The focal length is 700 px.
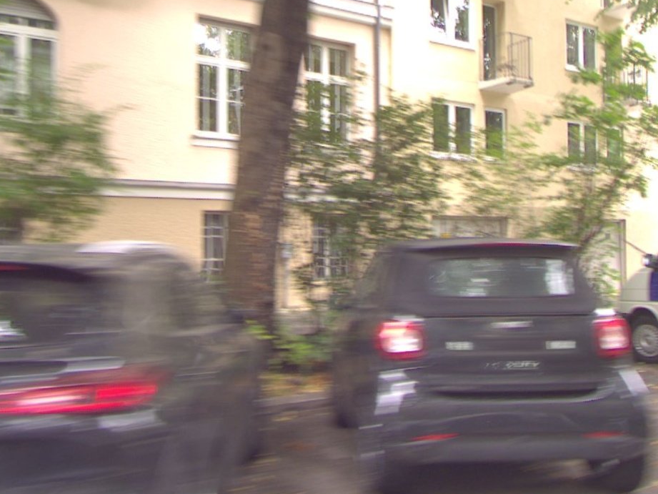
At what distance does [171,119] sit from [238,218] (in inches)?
256

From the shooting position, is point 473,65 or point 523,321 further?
point 473,65

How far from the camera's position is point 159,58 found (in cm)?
1321

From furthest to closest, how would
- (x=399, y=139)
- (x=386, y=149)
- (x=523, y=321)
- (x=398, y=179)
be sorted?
(x=399, y=139), (x=398, y=179), (x=386, y=149), (x=523, y=321)

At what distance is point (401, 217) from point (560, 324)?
5311 mm

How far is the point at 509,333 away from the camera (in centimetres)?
411

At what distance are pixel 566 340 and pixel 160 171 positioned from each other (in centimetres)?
1028

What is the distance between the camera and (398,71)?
671 inches

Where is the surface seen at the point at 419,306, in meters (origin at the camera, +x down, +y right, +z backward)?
(0.33, 0.52, -4.27)

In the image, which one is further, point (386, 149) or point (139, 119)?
point (139, 119)

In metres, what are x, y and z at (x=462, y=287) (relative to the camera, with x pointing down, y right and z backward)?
(0.24, 0.83, -4.60)

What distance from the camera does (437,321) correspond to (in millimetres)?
4256

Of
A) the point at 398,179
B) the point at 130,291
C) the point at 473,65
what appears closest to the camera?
the point at 130,291

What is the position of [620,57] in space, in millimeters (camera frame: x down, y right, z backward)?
(-2581, 4078, -10376)

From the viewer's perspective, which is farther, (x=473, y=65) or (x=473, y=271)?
(x=473, y=65)

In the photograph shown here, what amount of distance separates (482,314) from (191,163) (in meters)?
10.3

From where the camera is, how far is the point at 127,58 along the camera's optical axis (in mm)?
12818

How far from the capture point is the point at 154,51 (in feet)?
43.3

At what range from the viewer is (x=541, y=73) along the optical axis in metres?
20.5

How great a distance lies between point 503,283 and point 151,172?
32.2 ft

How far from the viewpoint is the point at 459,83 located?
18.3 meters

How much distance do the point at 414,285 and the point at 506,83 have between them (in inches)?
623

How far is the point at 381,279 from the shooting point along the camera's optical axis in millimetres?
4523
